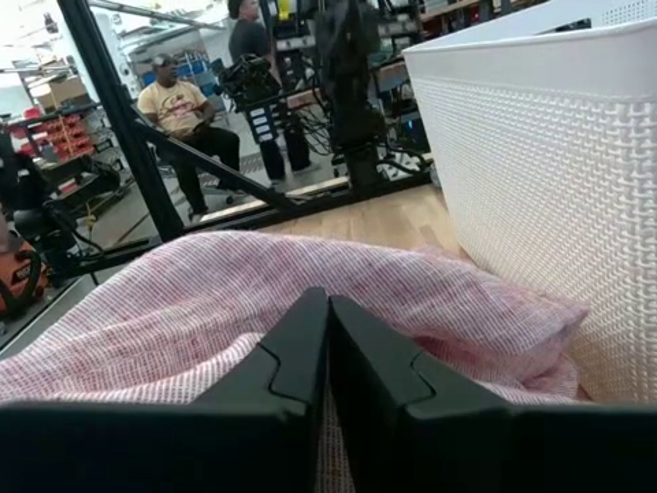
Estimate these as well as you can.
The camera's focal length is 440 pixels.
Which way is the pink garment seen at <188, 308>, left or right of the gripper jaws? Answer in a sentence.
In the photo, the pink garment seen at <188, 308> is found to the left of the gripper.
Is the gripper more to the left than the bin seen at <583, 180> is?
Yes
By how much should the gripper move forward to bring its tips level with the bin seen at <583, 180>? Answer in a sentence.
The approach-axis offset between the TCP and the bin seen at <583, 180> is 10.7 cm.
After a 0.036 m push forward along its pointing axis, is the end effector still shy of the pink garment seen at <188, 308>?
No
